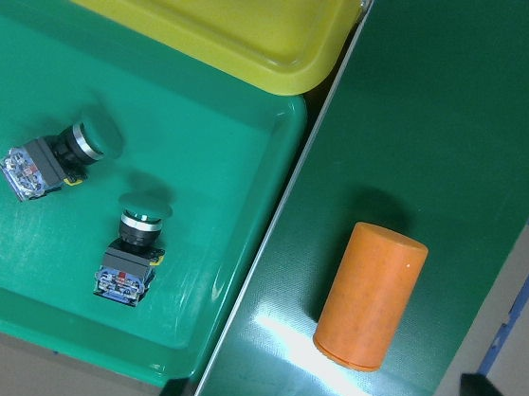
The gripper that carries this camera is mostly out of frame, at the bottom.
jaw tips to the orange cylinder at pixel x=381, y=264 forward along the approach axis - 9.6 centimeters
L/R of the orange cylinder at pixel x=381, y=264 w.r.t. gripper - right
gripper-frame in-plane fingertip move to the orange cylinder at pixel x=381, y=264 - 4.0 centimeters right; 2.6 centimeters up
